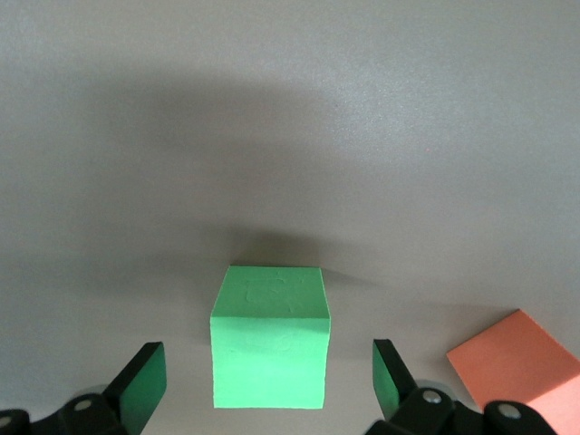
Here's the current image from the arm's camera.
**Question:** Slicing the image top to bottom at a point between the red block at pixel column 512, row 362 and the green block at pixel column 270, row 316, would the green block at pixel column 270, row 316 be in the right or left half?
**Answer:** left

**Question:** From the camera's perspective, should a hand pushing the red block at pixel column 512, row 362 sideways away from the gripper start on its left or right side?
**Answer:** left

